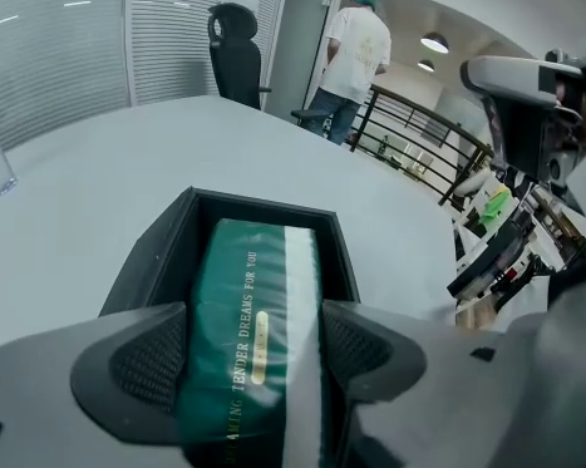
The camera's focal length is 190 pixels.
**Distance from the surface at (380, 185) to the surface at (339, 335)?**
A straight line from the surface at (339, 335) to the surface at (380, 185) would be 44.2 cm long.

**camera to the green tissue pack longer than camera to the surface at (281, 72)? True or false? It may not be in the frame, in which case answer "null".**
False.

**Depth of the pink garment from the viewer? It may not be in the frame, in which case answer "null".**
null

